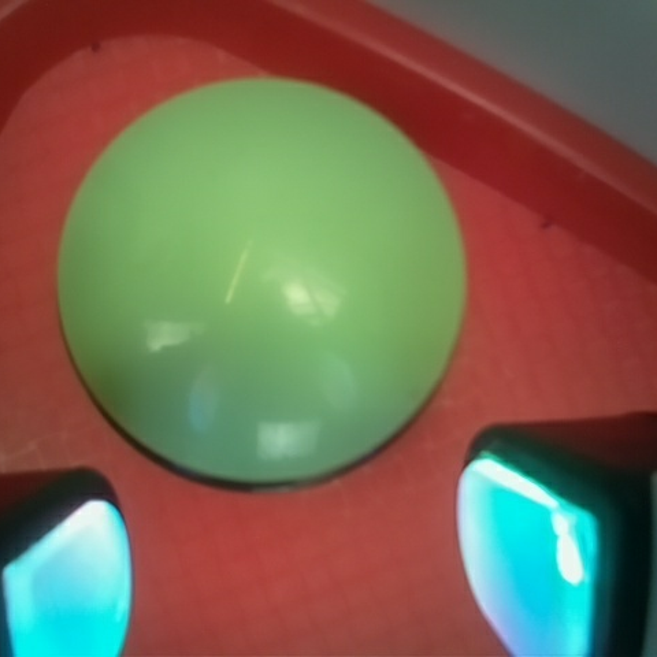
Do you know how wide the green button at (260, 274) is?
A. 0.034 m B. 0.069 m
B
